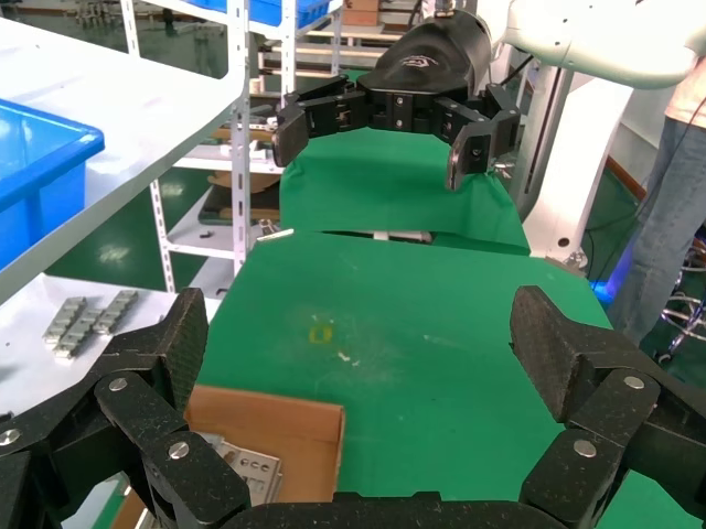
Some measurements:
Of the two, pixel (137, 162) and pixel (495, 450), the farther is pixel (495, 450).
Between pixel (447, 204) and pixel (43, 83), the one lying at greater depth is pixel (447, 204).
By my estimate, pixel (115, 261) is 84 inches from the camera.
From the viewpoint of this photo, pixel (127, 135) is 20 inches away.
distance from pixel (127, 135) to pixel (495, 450) is roughly 22 inches
The camera sees pixel (376, 310) at a depth of 30 inches.
